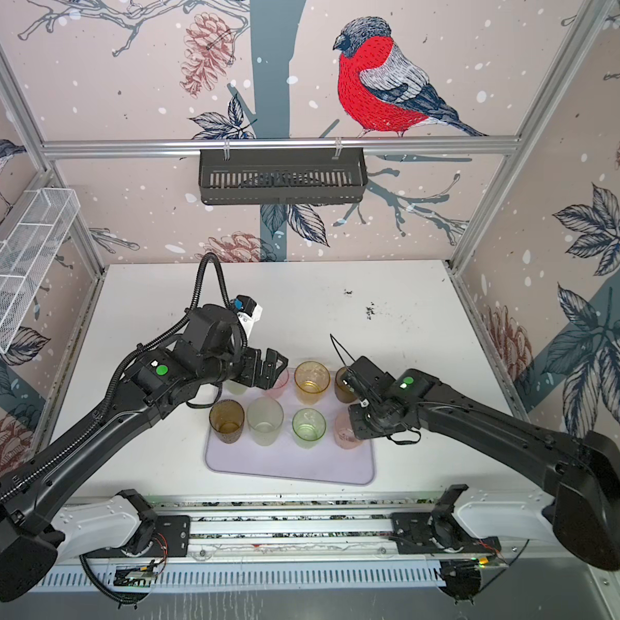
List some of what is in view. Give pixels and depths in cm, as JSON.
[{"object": "small bright green glass", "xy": [309, 425], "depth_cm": 87.4}, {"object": "pale green short glass", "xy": [234, 387], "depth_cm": 93.9}, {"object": "pink faceted glass", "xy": [284, 379], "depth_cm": 88.0}, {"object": "yellow faceted glass", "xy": [310, 380], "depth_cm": 94.1}, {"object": "tall pale green glass", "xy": [264, 414], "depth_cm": 81.6}, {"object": "olive amber textured glass", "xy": [227, 418], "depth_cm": 85.4}]
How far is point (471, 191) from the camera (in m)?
1.062
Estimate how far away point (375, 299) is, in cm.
114.0
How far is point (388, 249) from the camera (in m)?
1.221
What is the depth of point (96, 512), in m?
0.562
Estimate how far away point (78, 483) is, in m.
0.433
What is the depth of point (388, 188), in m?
1.064
